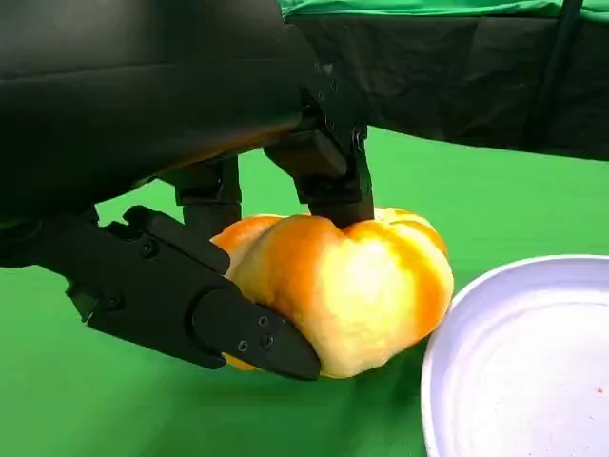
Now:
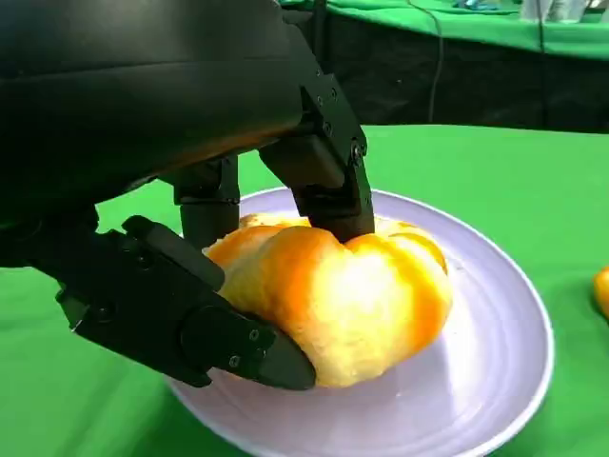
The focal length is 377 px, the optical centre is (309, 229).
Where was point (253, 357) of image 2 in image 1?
on the gripper
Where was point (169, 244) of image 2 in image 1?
on the gripper
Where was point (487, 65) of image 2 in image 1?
out of view
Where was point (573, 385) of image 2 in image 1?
out of view
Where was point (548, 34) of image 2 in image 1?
out of view
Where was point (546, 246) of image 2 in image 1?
out of view
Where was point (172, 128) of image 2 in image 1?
on the gripper
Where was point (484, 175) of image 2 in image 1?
out of view
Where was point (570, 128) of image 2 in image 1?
out of view
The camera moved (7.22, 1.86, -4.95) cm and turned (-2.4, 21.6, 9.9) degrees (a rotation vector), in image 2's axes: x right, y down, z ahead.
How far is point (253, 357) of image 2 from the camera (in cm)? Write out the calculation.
Same point in image 1: it moves with the camera, so can't triangulate
Depth by eye ~ 9.9 cm
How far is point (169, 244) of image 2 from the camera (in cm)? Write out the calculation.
Same point in image 1: it moves with the camera, so can't triangulate
Depth by eye ~ 8.8 cm
